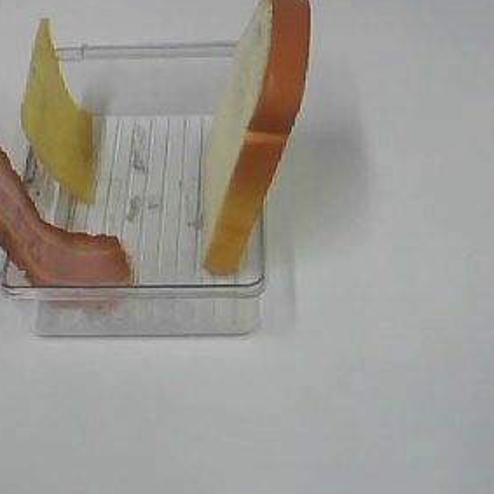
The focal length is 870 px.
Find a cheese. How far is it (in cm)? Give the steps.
Location: (58, 128)
Edge pixels: (31, 65), (93, 198)
Apparent size = sqrt((93 - 31)^2 + (198 - 65)^2) = 147 px
Real size ≈ 8.5 cm
Depth = focal length * real size / apparent size = 870 * 8.5 / 147 = 50.3 cm
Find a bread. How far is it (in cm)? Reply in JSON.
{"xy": [259, 105], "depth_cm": 39.6}
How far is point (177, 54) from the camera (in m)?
0.535
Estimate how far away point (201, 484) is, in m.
0.412
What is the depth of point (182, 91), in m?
0.556
